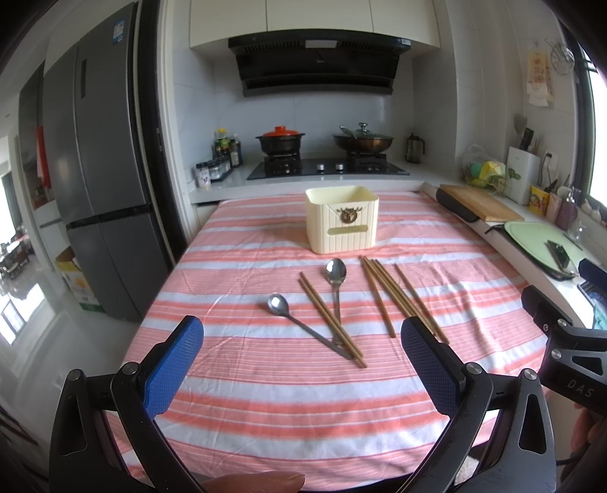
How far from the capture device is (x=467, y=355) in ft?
0.89

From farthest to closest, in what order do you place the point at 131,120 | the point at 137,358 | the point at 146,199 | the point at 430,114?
1. the point at 430,114
2. the point at 146,199
3. the point at 131,120
4. the point at 137,358

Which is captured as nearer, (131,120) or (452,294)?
(452,294)

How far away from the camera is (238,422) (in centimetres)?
22.4

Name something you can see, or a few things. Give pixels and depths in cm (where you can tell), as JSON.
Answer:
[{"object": "fridge", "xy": [99, 197]}, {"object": "striped tablecloth", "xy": [266, 383], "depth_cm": 27.7}, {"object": "cream utensil box", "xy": [342, 219], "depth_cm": 50.2}]

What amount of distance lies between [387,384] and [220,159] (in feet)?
3.72

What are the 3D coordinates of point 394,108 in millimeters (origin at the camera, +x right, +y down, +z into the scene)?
(591, -907, 1202)

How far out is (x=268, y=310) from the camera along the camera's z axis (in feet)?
1.31

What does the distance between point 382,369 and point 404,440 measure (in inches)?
4.38

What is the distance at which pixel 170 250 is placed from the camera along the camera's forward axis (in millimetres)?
965

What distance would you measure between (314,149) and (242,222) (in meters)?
0.87

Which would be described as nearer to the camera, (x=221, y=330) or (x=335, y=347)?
(x=335, y=347)

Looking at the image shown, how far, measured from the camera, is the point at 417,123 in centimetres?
118.9

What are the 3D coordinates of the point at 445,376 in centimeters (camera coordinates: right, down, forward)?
(5.2, 4.5, 6.4)

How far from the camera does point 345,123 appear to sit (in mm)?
1271

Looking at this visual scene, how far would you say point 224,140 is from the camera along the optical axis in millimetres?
1173

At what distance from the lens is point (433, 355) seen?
2.93 inches

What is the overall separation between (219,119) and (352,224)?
3.965 ft
